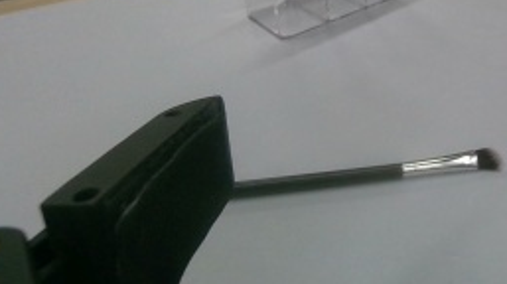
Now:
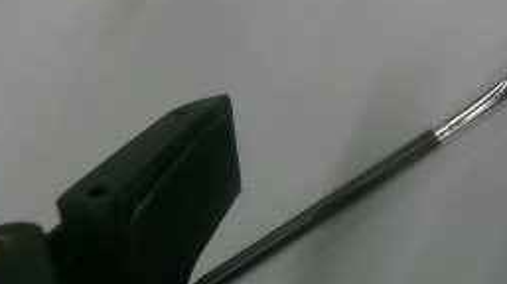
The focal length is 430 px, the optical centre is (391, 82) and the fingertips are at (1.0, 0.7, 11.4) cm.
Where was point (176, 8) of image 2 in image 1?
[281, 72]
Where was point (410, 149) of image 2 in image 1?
[380, 168]
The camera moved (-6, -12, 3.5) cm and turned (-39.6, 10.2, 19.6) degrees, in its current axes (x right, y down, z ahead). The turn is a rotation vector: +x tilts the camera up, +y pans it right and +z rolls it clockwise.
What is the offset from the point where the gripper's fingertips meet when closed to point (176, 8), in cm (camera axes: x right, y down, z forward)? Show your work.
In image 1: (281, 72)
Lens distortion: small
Without the rotation = (281, 72) rotated by (39.6, -10.2, -19.6) degrees = (88, -221)
Disparity in y = -221 - 8 = -229 px
Pixels from centre = -221 - 82 = -303 px
Depth = (focal length * move down - pixels from centre * move ahead) / disparity = (430 * (-12) - (-303) * 3.5) / (-229) = (-5160 - (-1060.5)) / (-229) = -4099.5 / (-229) = 17.9 cm
Right of the camera = (x - centre x) * depth / focal length = (176 - 391) * 17.9 / 430 = -8.9 cm
Down from the camera = (y - centre y) * depth / focal length = (8 - 82) * 17.9 / 430 = -3.1 cm
Offset = (right, down, depth) - fingertips = (-8.9, -3.1, 17.9) - (1.0, 0.7, 11.4) = (-9.9, -3.8, 6.5) cm
Between the fingers? no
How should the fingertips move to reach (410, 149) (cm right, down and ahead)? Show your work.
In image 1: (380, 168)
Lens distortion: small
Without the rotation = (380, 168) rotated by (39.6, -10.2, -19.6) degrees = (272, -131)
Disparity in y = -131 - 149 = -280 px
Pixels from centre = -131 - 82 = -213 px
Depth = (focal length * move down - pixels from centre * move ahead) / disparity = (430 * (-12) - (-213) * 3.5) / (-280) = (-5160 - (-745.5)) / (-280) = -4414.5 / (-280) = 15.8 cm
Right of the camera = (x - centre x) * depth / focal length = (410 - 391) * 15.8 / 430 = 0.7 cm
Down from the camera = (y - centre y) * depth / focal length = (149 - 82) * 15.8 / 430 = 2.5 cm
Offset = (right, down, depth) - fingertips = (0.7, 2.5, 15.8) - (1.0, 0.7, 11.4) = (-0.3, 1.8, 4.4) cm
Between the fingers? no
